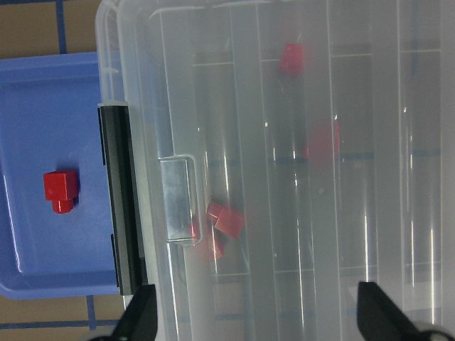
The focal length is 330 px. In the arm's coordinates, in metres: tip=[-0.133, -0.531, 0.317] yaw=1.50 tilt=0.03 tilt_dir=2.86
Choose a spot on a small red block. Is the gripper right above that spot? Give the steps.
Small red block: at (60, 189)
Going straight down, the gripper lands at: (238, 194)
Gap right in the image: about -0.242 m
Gap up in the image: about 0.016 m
Image right, in the arm's axes = (cos(yaw), sin(yaw)) = (cos(1.50), sin(1.50)) = (0.071, 0.997)
Image up, in the arm's axes = (-sin(yaw), cos(yaw)) = (-0.997, 0.071)
Move = gap right * image right + gap up * image up = -0.242 * (0.071, 0.997) + 0.016 * (-0.997, 0.071) = (-0.033, -0.240) m
New position = tip + move = (-0.133, -0.531) + (-0.033, -0.240) = (-0.166, -0.771) m
Distance to move = sqrt((-0.033)^2 + (-0.240)^2) = 0.242 m
Lined up (within 0.02 m)? 0.242 >= 0.02, so no
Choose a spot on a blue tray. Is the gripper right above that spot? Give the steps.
Blue tray: at (43, 106)
Going straight down, the gripper lands at: (238, 194)
Gap right in the image: about -0.270 m
Gap up in the image: about 0.129 m
Image right, in the arm's axes = (cos(yaw), sin(yaw)) = (cos(1.50), sin(1.50)) = (0.071, 0.997)
Image up, in the arm's axes = (-sin(yaw), cos(yaw)) = (-0.997, 0.071)
Move = gap right * image right + gap up * image up = -0.270 * (0.071, 0.997) + 0.129 * (-0.997, 0.071) = (-0.148, -0.260) m
New position = tip + move = (-0.133, -0.531) + (-0.148, -0.260) = (-0.281, -0.791) m
Distance to move = sqrt((-0.148)^2 + (-0.260)^2) = 0.299 m
Lined up (within 0.02 m)? 0.299 >= 0.02, so no
